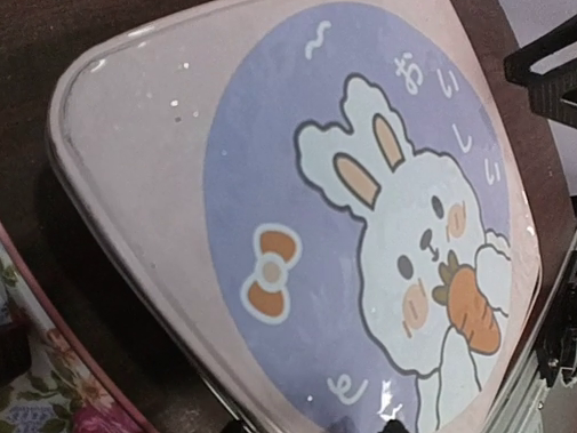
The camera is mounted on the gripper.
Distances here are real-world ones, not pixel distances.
range the spot at (208,427) to the spot at (304,221): 4 inches
extra depth of the spot at (25,99) over the spot at (197,78): 1 inch
range offset the spot at (433,354) behind the spot at (134,277): 2 inches
distance camera to the spot at (304,221): 4 inches
estimated depth of the spot at (208,427): 5 inches
true distance the spot at (25,99) to the spot at (433,354): 7 inches
